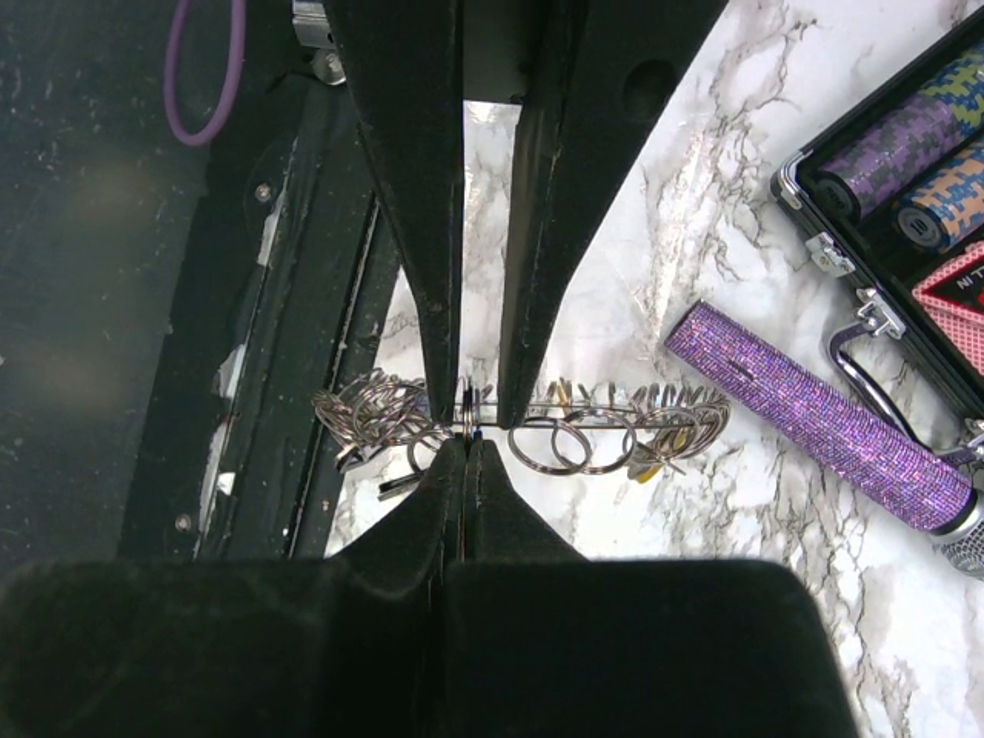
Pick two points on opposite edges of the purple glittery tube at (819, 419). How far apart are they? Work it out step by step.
Real size: about 3.7 cm
Edge pixels: (801, 446), (838, 393)
Size in pixels = sqrt((838 - 801)^2 + (446 - 393)^2) = 65 px
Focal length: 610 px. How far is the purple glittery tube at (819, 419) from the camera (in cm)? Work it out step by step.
Depth = focal length * real size / size in pixels = 610 * 3.7 / 65 = 34.7 cm
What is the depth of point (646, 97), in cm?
9.0
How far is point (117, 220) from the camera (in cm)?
43.4
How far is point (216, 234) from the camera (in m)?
0.42
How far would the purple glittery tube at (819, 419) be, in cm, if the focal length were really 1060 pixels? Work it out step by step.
Depth = focal length * real size / size in pixels = 1060 * 3.7 / 65 = 60.3 cm
